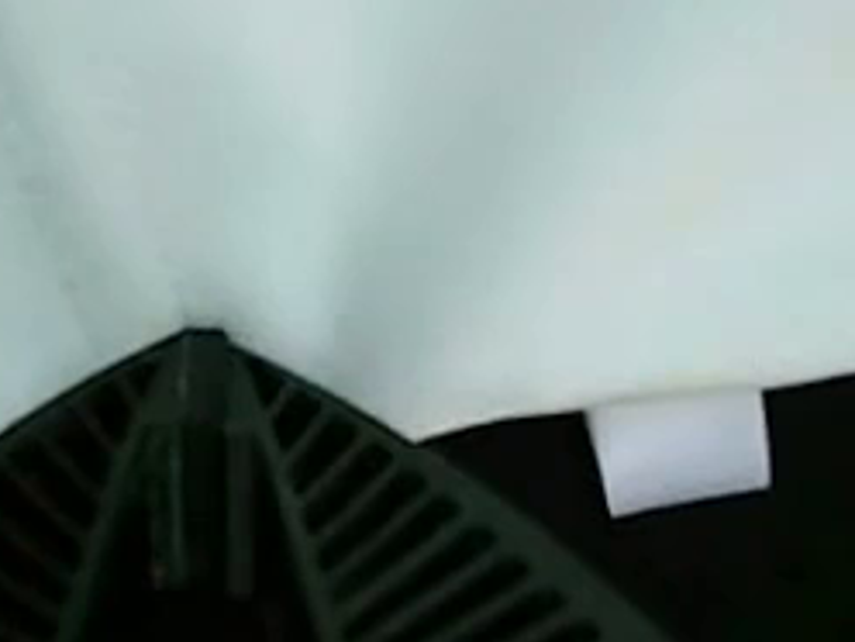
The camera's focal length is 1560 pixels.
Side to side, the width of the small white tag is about 0.4 in.
